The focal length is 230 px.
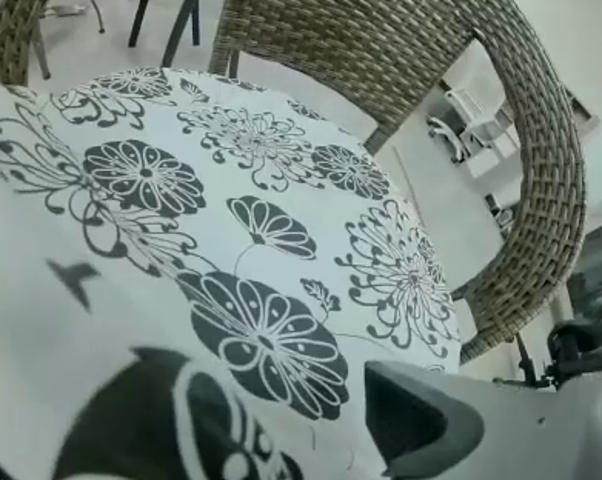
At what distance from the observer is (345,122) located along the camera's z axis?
1220mm

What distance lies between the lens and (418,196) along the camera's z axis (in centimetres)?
120.0

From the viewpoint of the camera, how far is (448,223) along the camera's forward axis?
127.9cm

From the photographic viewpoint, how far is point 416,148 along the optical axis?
1.538 metres

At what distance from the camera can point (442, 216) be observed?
50.14 inches

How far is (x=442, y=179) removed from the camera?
1.547 metres

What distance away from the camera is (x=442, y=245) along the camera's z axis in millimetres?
1128

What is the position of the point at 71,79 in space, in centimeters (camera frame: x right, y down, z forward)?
(-82.4, -65.5, 51.8)

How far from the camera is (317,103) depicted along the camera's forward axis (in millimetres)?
1178

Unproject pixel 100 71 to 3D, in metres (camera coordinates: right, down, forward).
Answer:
(-0.745, -0.707, 0.597)

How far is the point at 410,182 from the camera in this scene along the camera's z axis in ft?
4.008
